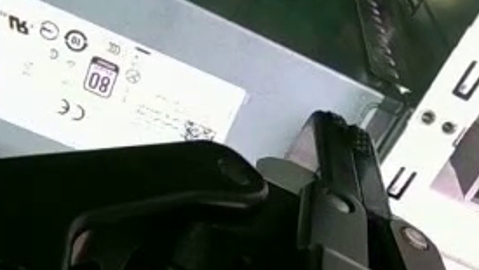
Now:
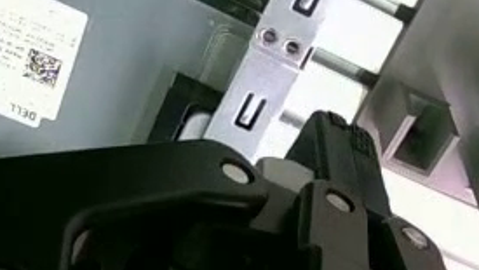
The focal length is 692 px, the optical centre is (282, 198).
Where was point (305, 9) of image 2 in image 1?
[464, 94]
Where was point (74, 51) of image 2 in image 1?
[228, 123]
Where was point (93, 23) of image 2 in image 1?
[250, 98]
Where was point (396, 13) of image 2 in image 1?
hidden
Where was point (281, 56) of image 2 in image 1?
[436, 134]
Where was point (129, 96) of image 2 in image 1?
hidden
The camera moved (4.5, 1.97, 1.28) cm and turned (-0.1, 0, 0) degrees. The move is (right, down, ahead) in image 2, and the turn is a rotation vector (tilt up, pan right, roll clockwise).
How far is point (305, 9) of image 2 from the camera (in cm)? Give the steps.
Same point in image 1: (464, 94)
Lens distortion: small
Corrected for the turn = (464, 94) rotated by (0.1, 0, 0) degrees = (464, 93)
Shift in x = 464 - 305 = 159 px
Pixels from centre = 464 - 282 = 182 px
Depth = (focal length * move right - pixels from centre * move ahead) / shift = (692 * 4.5 - 182 * 1.28) / 159 = (3114 - 232.96) / 159 = 2881.04 / 159 = 18.1 cm
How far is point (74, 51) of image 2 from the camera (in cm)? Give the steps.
Same point in image 1: (228, 123)
Lens distortion: small
Corrected for the turn = (228, 123) rotated by (0.1, 0, 0) degrees = (228, 122)
Shift in x = 228 - 74 = 154 px
Pixels from centre = 228 - 282 = -54 px
Depth = (focal length * move right - pixels from centre * move ahead) / shift = (692 * 4.5 - (-54) * 1.28) / 154 = (3114 - (-69.12)) / 154 = 3183.12 / 154 = 20.7 cm
